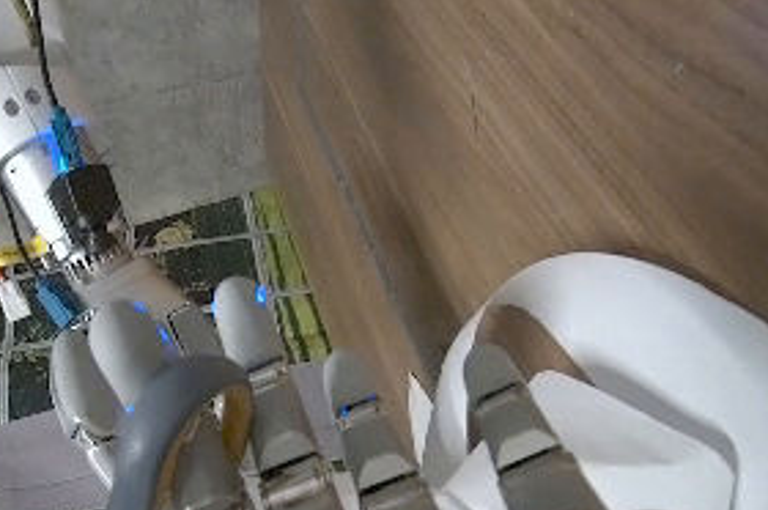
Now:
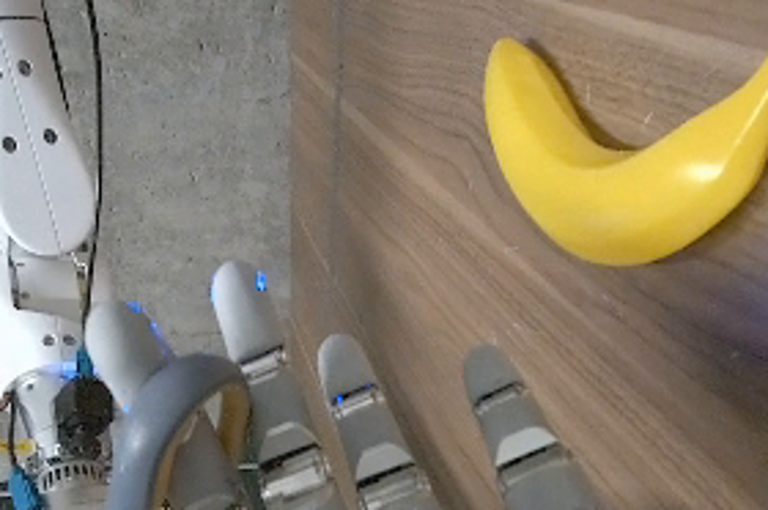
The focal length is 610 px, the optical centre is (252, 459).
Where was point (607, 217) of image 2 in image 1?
out of view
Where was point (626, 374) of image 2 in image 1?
[584, 99]
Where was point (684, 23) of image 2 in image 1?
out of view
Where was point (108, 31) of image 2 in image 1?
out of view
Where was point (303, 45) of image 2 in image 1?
out of view
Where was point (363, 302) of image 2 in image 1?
[337, 36]
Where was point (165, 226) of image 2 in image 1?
out of view
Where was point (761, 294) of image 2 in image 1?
out of view
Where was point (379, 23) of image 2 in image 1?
out of view
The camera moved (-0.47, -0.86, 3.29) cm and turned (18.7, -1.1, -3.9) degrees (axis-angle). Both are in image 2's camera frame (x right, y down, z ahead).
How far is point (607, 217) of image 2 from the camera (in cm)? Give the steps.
Match in image 1: out of view, so can't triangulate
Depth by eye ≈ 22.9 cm
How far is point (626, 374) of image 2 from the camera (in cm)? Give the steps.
Match in image 1: (584, 99)
Lens distortion: small, but non-square pixels can throw off triangulation
Depth by eye ≈ 26.9 cm
